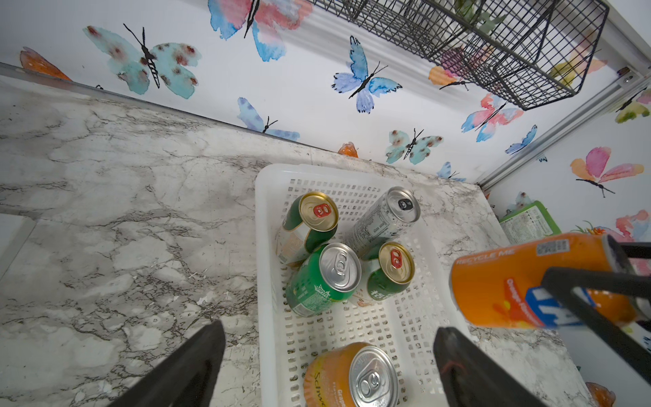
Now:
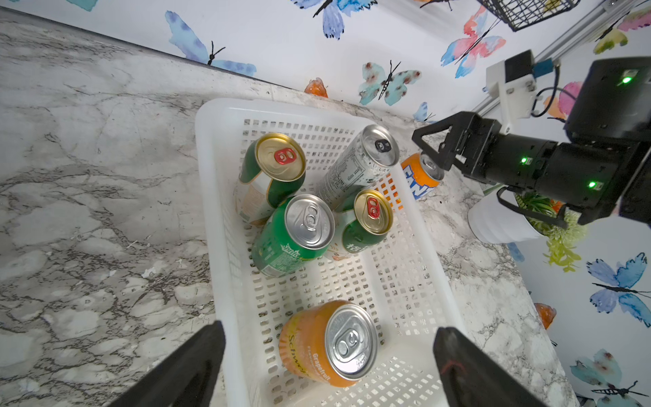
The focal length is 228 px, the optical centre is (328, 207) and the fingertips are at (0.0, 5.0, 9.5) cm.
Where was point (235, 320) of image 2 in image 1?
[273, 349]
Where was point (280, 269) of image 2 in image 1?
[310, 308]
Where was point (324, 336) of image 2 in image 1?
[348, 373]
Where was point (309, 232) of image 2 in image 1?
[339, 276]
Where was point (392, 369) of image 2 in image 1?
out of view
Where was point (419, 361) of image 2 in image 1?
out of view
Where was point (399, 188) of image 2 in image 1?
[421, 242]
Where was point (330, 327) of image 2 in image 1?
[354, 365]
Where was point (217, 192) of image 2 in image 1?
[267, 237]
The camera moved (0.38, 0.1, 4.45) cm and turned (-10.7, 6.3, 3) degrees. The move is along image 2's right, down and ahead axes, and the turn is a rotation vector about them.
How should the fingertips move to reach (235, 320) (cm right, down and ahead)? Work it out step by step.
In image 1: (273, 349)
Lens distortion: small
Without the rotation = (273, 349) rotated by (10.7, -6.3, -3) degrees = (258, 302)
Shift in x = 258 − 235 = 23 px
Pixels from centre = 258 − 328 = -70 px
Depth = (focal length × move right − pixels from centre × move ahead) / shift = (228 × 0.38 − (-70) × 4.45) / 23 = (86.64 − (-311.5)) / 23 = 398.14 / 23 = 17.3 cm
Right of the camera ≈ -7.1 cm
Down from the camera ≈ 8.0 cm
From the fingertips = (right, down, depth) − fingertips = (-7.1, 8.0, 17.3) − (0.0, 5.0, 9.5) = (-7.1, 3.0, 7.8) cm
Between the fingers? no
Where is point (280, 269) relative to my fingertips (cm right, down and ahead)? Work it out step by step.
In image 1: (310, 308)
Lens distortion: small, but non-square pixels can throw off triangulation
Estimated depth ≈ 25.2 cm
Right of the camera ≈ -5.3 cm
Down from the camera ≈ 6.4 cm
From the fingertips = (right, down, depth) − fingertips = (-5.3, 6.4, 25.2) − (0.0, 5.0, 9.5) = (-5.3, 1.4, 15.7) cm
Between the fingers? no
